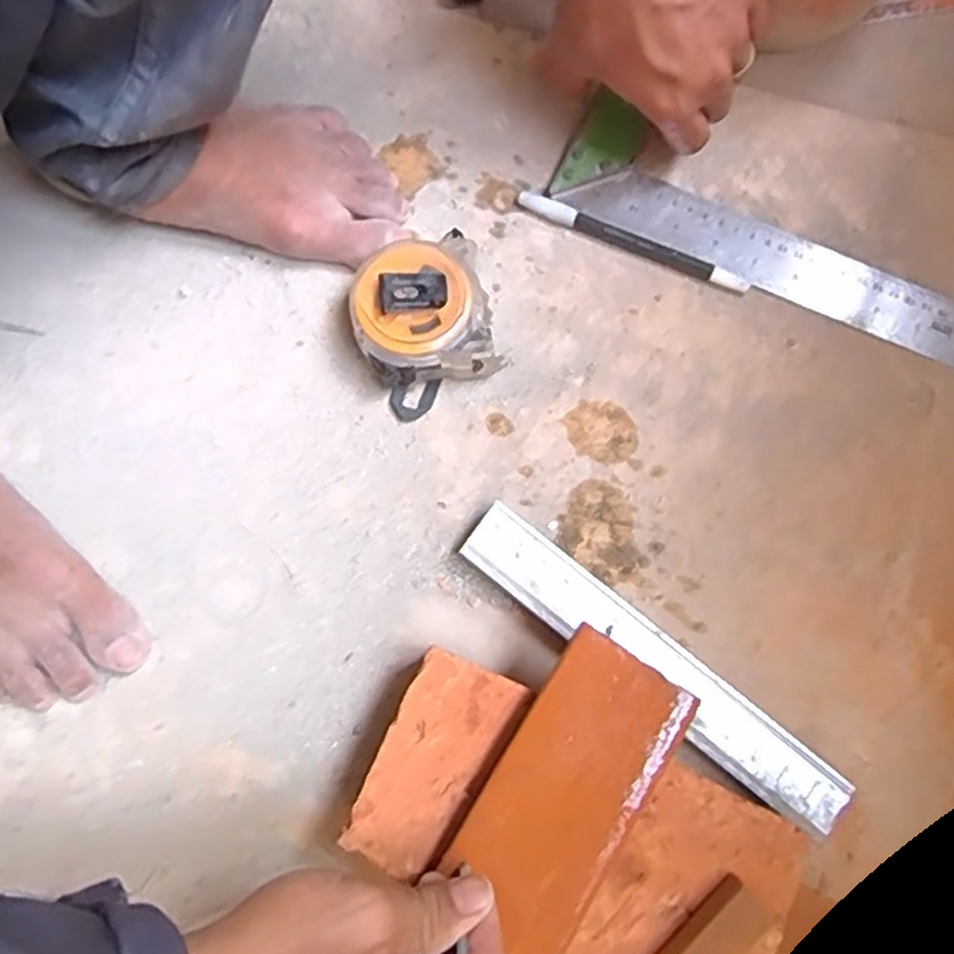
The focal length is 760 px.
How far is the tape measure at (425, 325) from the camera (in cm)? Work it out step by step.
Edge pixels: (389, 244), (430, 409)
Actual size parallel to the image plane ≈ 9.5 cm
Apparent size = sqrt((430 - 389)^2 + (409 - 244)^2) = 170 px
Distance = focal length * actual size / apparent size = 760 * 9.5 / 170 = 42.5 cm
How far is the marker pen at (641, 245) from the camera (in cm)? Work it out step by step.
Edge pixels: (516, 197), (749, 288)
Actual size parallel to the image plane ≈ 14.9 cm
Apparent size = sqrt((749 - 516)^2 + (288 - 197)^2) = 250 px
Distance = focal length * actual size / apparent size = 760 * 14.9 / 250 = 45.3 cm
